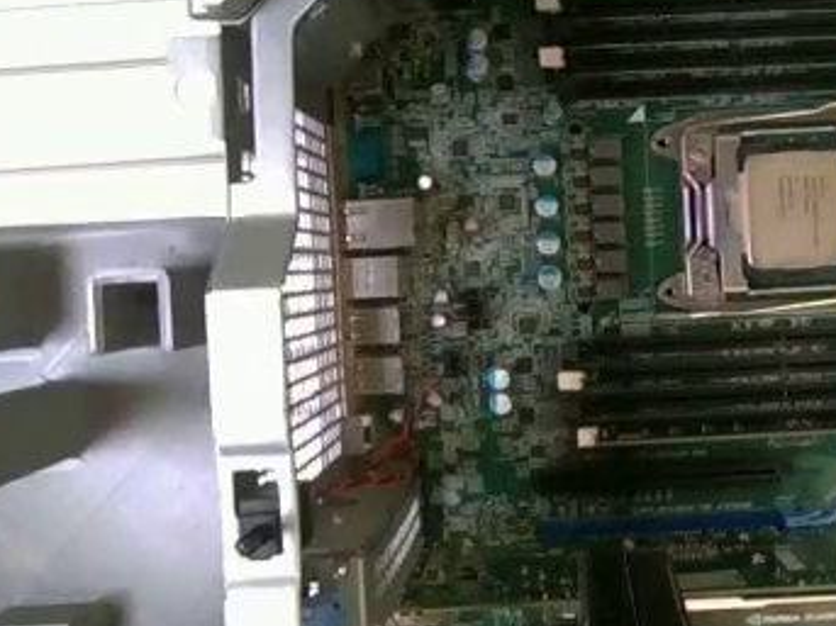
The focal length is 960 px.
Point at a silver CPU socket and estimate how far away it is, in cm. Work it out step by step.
Pixel: (790, 191)
Endpoints: (787, 110), (794, 309)
Size in the image = √((794 - 787)² + (309 - 110)²) = 199 px
Actual size ≈ 7.4 cm
Depth = focal length × actual size / size in the image = 960 × 7.4 / 199 = 35.7 cm
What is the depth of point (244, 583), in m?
0.209
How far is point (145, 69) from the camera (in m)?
0.378
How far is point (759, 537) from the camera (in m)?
0.337
